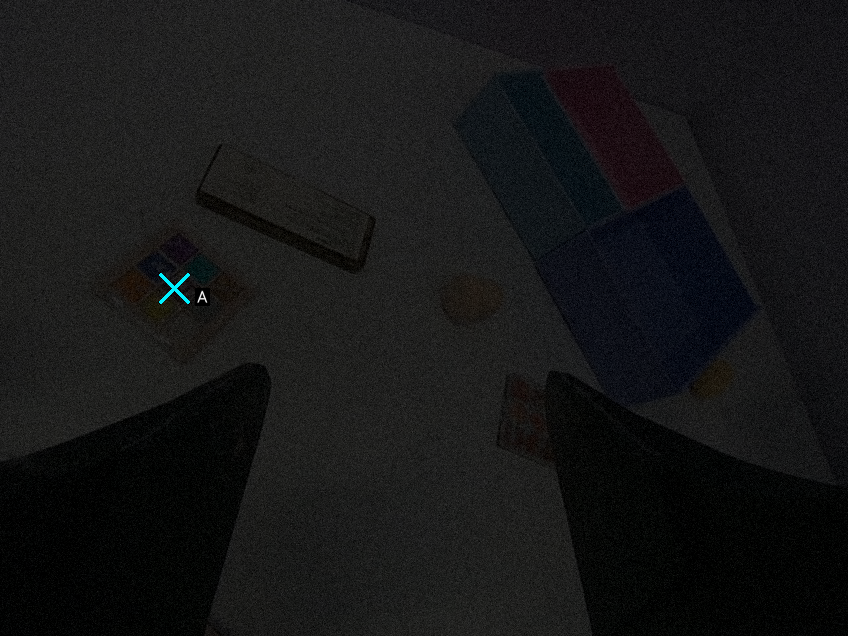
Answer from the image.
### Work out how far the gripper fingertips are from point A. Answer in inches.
9.4 in

